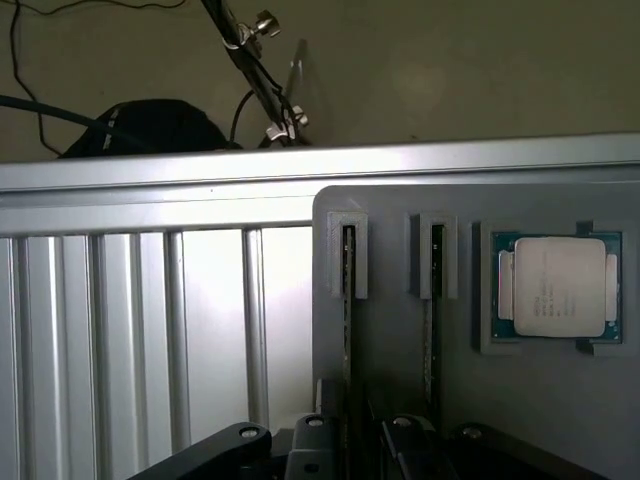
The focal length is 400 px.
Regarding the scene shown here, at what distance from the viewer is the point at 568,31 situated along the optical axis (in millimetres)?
1031

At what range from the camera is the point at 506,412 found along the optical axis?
0.177m

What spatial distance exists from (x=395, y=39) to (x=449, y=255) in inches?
41.75

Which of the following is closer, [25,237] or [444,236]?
[444,236]

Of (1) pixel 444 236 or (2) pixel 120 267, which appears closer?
(1) pixel 444 236

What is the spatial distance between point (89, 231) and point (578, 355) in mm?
239

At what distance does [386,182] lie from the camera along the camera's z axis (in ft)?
0.624

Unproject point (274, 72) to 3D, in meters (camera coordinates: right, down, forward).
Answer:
(-0.121, -0.467, 1.063)

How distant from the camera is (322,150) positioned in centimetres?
19.2

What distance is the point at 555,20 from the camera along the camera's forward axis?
1033 millimetres

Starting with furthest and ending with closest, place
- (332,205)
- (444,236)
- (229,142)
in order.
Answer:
(229,142) → (332,205) → (444,236)

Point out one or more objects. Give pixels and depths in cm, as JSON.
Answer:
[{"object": "processor chip", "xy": [553, 288], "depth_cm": 16.4}, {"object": "ram", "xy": [347, 301], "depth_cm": 16.3}, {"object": "grey holder plate", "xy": [401, 331], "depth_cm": 17.8}, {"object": "table", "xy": [129, 331], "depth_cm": 19.4}]

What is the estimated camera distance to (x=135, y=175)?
0.641 ft

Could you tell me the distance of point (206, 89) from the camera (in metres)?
1.077

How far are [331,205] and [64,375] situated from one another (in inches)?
6.24

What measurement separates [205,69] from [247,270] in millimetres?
1053

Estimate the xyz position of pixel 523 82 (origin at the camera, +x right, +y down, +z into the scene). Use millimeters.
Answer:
(541, -430, 1033)

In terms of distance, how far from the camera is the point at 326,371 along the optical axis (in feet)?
0.590
